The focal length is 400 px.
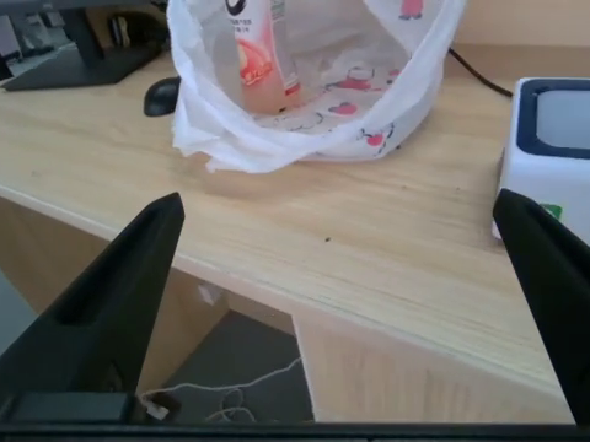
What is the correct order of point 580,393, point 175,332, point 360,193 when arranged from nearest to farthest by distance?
point 580,393 → point 360,193 → point 175,332

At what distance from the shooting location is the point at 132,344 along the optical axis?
85mm

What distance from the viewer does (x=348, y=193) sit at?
33.4 cm

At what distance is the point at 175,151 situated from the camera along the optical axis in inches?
17.64

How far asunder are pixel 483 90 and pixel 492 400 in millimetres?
361

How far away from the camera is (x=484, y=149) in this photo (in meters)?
0.356

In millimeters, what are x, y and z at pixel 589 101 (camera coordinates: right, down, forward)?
(194, -79, 255)

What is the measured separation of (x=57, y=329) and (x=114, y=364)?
0.012m

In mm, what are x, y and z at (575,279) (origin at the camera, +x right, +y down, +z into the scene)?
(60, 13, 84)

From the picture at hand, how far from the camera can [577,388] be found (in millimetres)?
82

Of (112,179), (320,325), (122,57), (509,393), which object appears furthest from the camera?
(122,57)

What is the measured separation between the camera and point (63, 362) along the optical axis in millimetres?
67

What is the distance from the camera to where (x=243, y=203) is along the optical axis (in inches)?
13.67

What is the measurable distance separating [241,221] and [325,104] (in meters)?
0.215

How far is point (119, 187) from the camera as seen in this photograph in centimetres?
40.4

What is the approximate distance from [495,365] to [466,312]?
1.33 inches

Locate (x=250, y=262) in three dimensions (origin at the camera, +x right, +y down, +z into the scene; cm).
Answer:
(-3.2, 2.9, 29.0)

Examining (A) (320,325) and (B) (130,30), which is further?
(B) (130,30)

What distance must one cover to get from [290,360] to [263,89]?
104.3 cm

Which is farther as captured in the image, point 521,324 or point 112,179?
point 112,179

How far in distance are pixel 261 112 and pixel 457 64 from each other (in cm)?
27.0

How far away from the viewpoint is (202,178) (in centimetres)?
39.2

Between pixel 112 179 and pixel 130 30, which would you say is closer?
pixel 112 179
